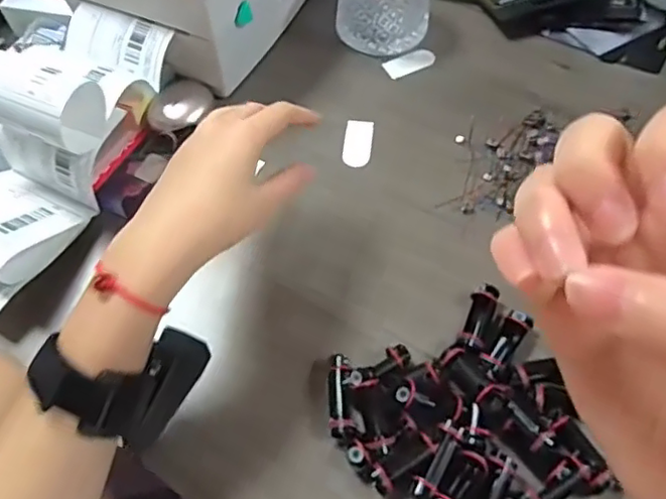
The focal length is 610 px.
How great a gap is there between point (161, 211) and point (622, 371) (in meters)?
0.236

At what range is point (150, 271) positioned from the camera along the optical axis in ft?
1.043

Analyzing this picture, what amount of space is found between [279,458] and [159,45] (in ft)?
1.075

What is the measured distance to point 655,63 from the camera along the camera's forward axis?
1.841 feet

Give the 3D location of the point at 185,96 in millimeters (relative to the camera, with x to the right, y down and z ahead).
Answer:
(-135, -140, 527)

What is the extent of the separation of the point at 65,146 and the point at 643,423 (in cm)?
39.2

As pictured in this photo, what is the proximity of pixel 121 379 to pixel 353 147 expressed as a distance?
28.1cm

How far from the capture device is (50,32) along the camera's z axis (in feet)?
1.807

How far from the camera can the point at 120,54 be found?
0.490 metres

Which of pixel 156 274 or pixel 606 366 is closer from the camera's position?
pixel 606 366

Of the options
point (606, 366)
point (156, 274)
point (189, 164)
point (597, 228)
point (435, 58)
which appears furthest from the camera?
point (435, 58)

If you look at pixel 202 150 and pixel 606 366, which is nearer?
pixel 606 366

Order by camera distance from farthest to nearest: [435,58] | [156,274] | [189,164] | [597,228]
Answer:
[435,58], [189,164], [156,274], [597,228]

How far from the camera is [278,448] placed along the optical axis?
0.402m

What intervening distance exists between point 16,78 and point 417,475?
36.4 centimetres

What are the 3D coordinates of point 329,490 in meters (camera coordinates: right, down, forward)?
(-0.005, 0.141, 0.394)

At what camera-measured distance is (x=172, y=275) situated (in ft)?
1.067

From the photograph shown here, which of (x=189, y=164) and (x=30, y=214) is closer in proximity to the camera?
(x=189, y=164)

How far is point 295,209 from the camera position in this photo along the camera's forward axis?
0.498 metres

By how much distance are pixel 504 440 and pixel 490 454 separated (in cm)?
2.8

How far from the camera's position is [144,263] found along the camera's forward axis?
0.317 m

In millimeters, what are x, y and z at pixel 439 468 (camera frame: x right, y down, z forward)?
(60, 125, 390)

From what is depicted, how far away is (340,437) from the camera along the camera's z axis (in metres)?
0.402
